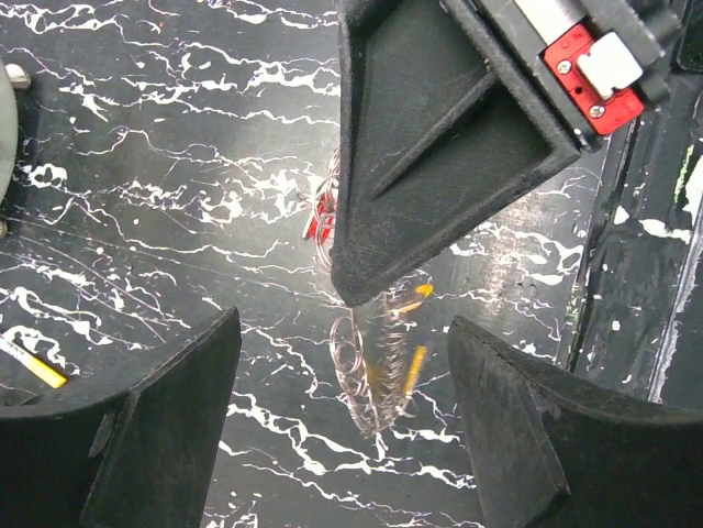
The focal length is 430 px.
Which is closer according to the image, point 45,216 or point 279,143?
point 279,143

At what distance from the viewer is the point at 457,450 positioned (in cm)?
38.5

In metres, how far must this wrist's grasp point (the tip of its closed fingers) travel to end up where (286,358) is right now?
0.269

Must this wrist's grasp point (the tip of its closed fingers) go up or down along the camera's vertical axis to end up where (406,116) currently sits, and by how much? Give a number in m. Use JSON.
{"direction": "up", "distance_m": 0.058}

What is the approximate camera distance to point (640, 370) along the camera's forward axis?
36.6 centimetres

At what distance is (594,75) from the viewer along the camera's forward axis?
75 millimetres

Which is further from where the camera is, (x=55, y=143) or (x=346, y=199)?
(x=55, y=143)

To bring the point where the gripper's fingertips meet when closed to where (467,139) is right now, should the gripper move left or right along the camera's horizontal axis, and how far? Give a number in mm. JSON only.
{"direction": "right", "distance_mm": 32}

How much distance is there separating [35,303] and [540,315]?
49.4 centimetres

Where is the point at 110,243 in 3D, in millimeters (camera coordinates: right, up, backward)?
(-233, 23, -427)

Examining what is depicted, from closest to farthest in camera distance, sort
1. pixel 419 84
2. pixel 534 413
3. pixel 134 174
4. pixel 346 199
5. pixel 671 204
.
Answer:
pixel 534 413, pixel 419 84, pixel 346 199, pixel 671 204, pixel 134 174

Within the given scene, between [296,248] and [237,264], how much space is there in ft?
0.193

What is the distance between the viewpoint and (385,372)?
1.286 feet

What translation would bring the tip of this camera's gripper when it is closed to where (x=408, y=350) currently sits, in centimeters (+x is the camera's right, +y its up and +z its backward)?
(6.0, -5.6, -24.0)

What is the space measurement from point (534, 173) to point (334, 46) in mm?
361

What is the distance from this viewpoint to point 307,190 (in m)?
0.401

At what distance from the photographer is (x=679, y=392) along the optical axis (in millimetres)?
359

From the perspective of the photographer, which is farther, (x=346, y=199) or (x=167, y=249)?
(x=167, y=249)

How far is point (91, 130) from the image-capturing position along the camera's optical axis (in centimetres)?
42.9

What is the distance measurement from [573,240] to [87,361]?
1.566 feet

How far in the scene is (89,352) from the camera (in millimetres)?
431

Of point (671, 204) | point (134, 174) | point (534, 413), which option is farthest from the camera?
point (134, 174)

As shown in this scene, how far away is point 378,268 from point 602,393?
2.59 inches

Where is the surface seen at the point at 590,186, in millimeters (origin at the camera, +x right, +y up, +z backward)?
(213, 69, -368)

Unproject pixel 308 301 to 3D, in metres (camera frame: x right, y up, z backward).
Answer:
(-0.033, -0.033, -0.401)

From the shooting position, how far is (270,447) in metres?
0.407
